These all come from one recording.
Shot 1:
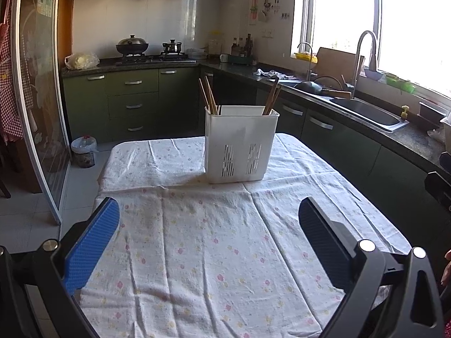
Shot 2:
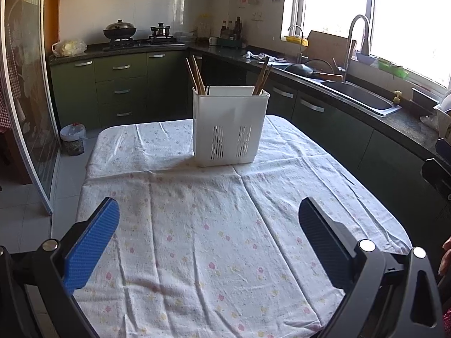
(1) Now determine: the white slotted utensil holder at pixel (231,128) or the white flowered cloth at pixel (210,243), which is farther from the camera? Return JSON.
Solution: {"result": "white slotted utensil holder"}
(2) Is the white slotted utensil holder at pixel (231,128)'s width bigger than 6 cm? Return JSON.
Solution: {"result": true}
